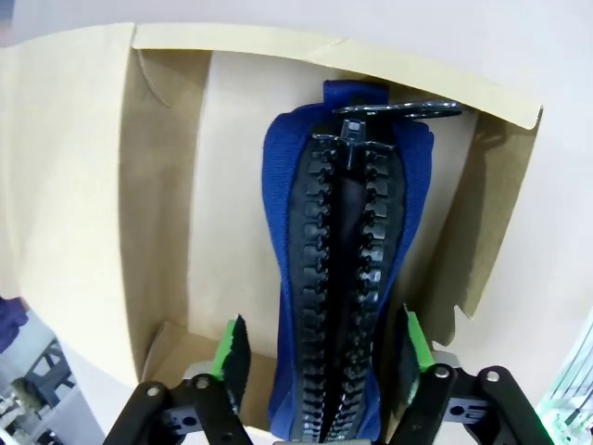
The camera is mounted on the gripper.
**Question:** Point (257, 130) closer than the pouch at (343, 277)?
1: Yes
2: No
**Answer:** 2

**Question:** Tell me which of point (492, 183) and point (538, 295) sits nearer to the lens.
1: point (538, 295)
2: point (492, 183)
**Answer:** 2

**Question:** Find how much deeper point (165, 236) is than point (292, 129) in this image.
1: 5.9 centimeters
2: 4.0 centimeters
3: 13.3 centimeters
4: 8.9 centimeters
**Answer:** 4

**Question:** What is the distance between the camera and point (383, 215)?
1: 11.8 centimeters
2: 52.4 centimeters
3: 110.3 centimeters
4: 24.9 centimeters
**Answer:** 1

